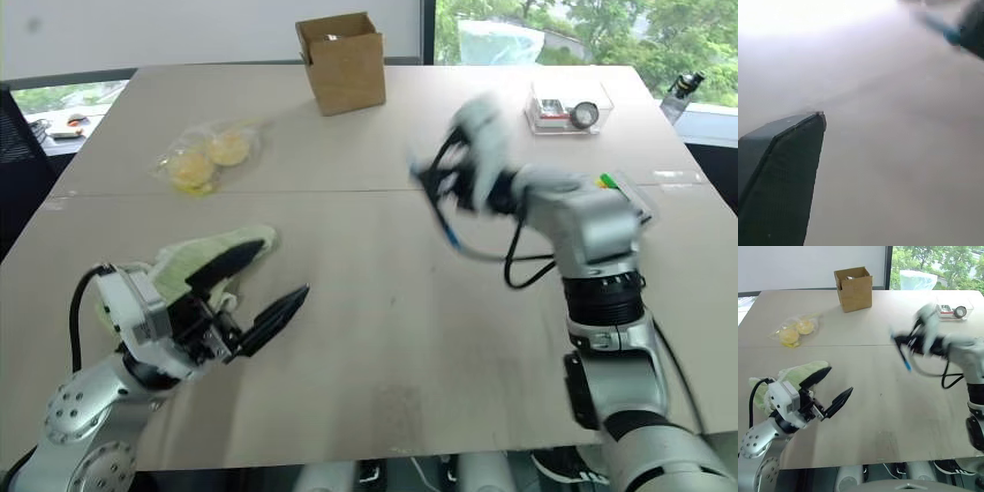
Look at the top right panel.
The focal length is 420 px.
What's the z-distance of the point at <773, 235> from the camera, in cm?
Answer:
Close to 7.5 centimeters.
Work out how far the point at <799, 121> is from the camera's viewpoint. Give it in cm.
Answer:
I'd estimate 8.9 centimeters.
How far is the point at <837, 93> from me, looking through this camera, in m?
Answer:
Somewhere near 0.407 meters.
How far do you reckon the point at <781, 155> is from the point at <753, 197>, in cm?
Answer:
Approximately 1.2 centimeters.
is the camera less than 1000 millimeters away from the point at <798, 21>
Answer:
Yes.
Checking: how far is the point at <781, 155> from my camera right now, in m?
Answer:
Approximately 0.078 meters.
